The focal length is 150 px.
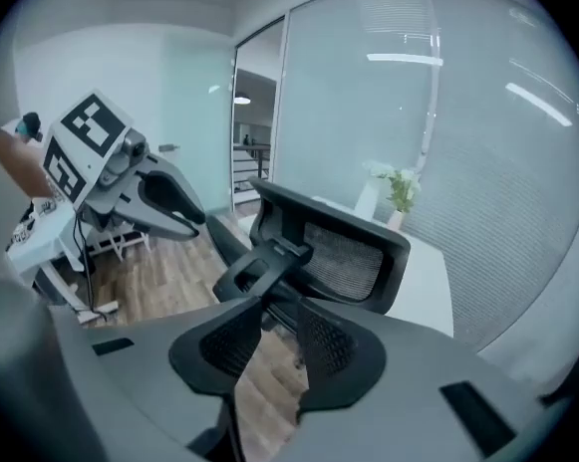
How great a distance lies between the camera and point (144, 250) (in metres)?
1.157

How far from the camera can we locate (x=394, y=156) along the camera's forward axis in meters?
0.656

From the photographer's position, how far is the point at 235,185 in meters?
2.319

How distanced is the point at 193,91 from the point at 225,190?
127.0cm

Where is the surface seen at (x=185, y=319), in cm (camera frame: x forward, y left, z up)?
(6.4, 5.4, -4.8)

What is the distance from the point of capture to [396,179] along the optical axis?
1.844 feet

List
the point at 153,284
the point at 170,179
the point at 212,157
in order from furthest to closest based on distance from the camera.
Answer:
the point at 212,157, the point at 153,284, the point at 170,179

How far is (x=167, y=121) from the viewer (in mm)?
1000

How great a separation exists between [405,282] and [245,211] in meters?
2.128

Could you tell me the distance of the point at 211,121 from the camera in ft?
4.331

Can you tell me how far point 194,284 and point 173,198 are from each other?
115.0 centimetres

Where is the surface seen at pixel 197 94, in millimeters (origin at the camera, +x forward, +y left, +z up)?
(1045, 946, 1431)

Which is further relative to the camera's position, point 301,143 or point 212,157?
point 212,157

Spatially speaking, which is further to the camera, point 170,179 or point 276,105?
point 276,105

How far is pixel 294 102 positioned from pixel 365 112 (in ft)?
1.760

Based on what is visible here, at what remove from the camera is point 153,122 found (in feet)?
2.975

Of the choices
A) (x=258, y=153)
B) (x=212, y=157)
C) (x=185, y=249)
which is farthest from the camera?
(x=258, y=153)

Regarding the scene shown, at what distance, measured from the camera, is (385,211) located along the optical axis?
0.724 m

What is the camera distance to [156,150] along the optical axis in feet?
3.488

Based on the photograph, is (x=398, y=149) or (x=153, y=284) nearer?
(x=398, y=149)

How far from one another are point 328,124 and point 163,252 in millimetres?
1793

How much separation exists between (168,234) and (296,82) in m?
1.284

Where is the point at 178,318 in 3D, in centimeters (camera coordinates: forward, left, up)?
(6.3, 5.8, -4.8)
